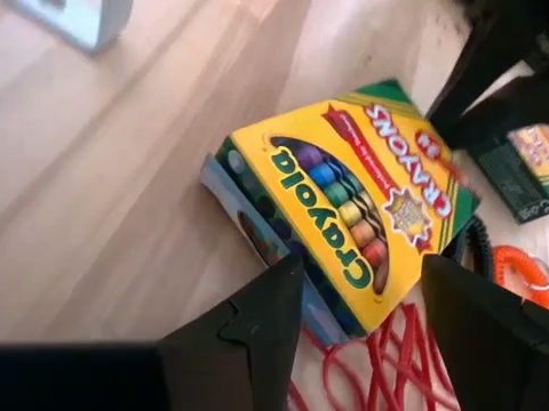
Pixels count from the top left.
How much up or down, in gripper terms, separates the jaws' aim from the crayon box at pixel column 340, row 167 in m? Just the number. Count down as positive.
-0.026
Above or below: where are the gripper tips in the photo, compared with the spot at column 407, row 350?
above
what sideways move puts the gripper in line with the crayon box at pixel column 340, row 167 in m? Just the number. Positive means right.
-0.007
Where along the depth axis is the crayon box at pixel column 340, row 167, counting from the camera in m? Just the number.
0.123
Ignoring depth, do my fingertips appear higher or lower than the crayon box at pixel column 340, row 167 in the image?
lower
